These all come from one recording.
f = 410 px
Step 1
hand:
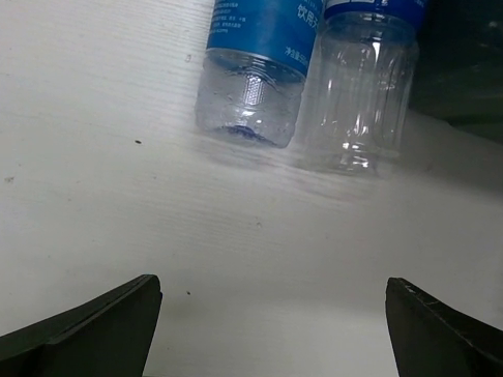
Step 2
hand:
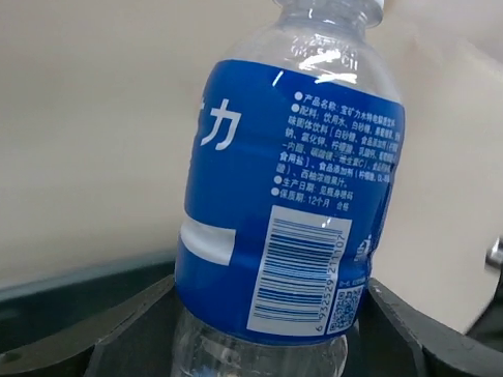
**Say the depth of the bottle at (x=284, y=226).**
10.6 centimeters

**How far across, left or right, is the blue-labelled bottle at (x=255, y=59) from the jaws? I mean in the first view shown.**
left by 1.2 centimeters

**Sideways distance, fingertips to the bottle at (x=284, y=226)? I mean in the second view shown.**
right by 0.5 centimeters

